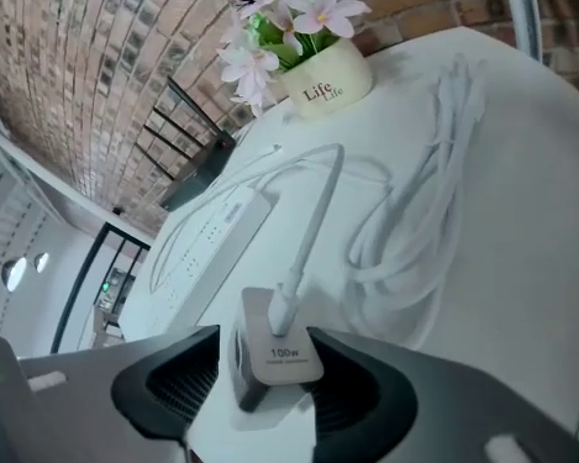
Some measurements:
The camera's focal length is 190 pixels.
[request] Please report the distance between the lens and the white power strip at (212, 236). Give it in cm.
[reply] 18.6
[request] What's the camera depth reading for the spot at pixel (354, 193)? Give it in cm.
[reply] 14.5
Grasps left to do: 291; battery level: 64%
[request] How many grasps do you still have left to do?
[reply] 291 grasps
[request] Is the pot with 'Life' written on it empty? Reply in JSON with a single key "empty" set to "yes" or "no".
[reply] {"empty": "no"}
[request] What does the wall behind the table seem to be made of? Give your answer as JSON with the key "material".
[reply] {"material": "brick"}
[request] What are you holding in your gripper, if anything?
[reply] a charger marked 100W
